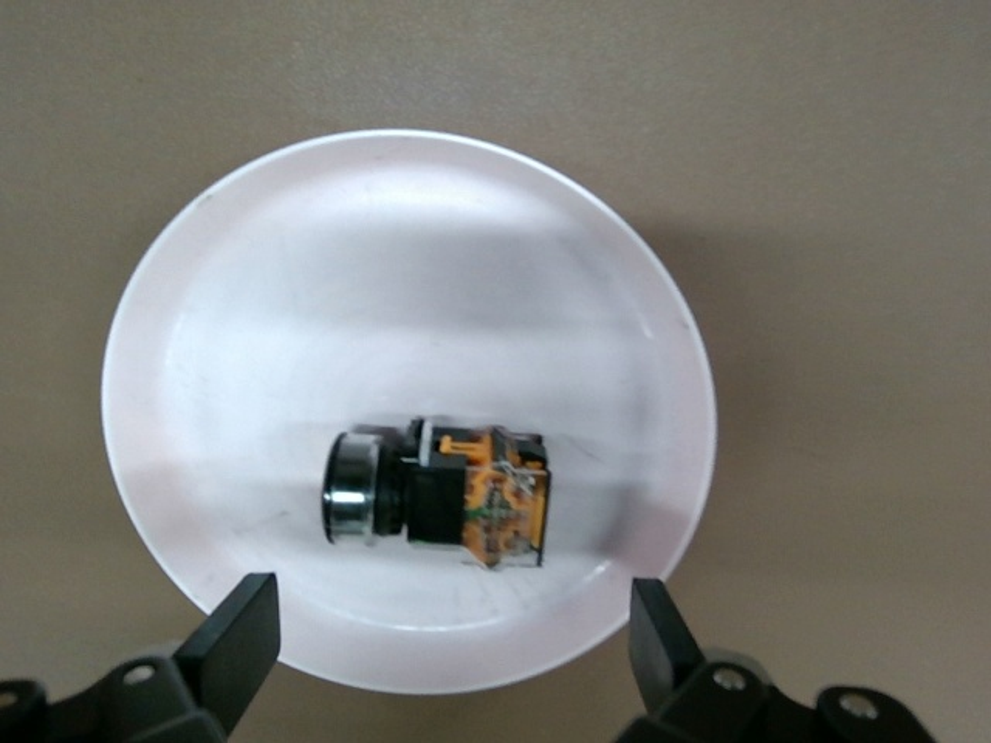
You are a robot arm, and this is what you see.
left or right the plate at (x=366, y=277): Left.
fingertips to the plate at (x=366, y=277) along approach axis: 1 inch.
